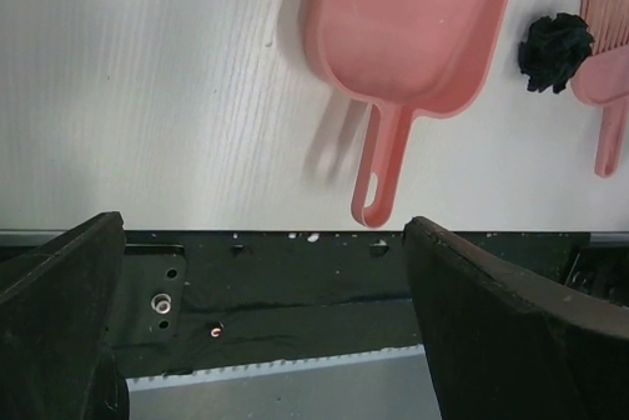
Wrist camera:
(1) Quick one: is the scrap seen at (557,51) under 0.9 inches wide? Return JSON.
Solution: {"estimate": false}
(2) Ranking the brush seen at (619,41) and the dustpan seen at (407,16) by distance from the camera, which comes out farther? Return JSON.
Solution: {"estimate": "brush"}
